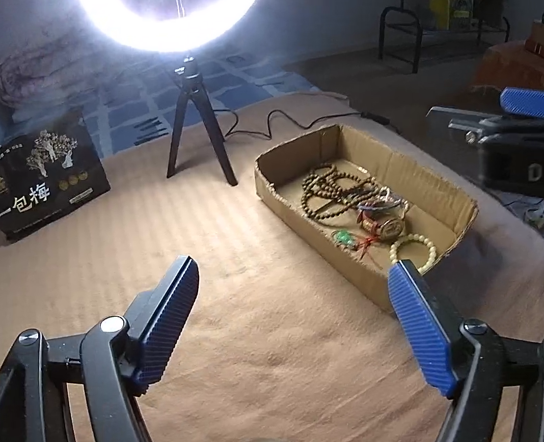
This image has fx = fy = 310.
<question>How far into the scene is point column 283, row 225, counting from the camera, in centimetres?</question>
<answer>Roughly 41.6 cm.</answer>
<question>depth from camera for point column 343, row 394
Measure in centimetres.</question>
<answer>Roughly 25.8 cm.</answer>
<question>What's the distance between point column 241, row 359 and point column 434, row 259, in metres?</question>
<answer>Roughly 0.244 m.</answer>
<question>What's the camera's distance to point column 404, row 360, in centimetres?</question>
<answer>Roughly 27.2 cm.</answer>
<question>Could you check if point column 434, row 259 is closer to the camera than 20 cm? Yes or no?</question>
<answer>No.</answer>
